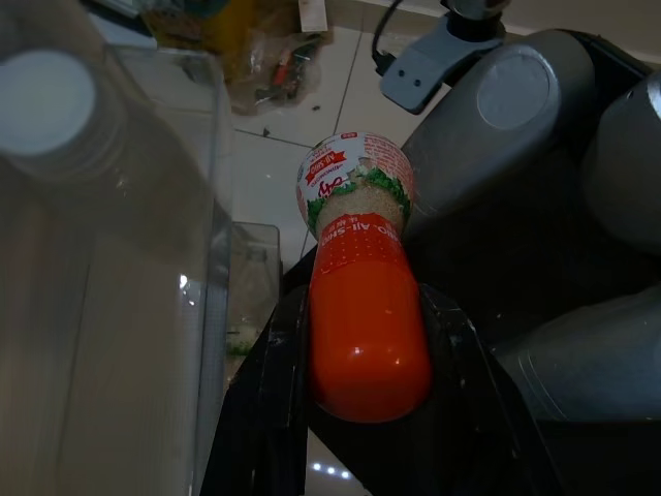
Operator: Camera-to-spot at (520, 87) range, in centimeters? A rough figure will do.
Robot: 28 cm
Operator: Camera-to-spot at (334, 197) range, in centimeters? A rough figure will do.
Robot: 12 cm
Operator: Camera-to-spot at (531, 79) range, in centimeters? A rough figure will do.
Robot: 27 cm
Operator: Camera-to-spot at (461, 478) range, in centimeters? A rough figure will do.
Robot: 7 cm
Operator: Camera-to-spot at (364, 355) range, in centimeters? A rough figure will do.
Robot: 8 cm
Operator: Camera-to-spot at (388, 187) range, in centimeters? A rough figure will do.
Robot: 12 cm
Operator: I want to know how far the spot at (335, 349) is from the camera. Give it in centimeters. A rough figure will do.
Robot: 8 cm
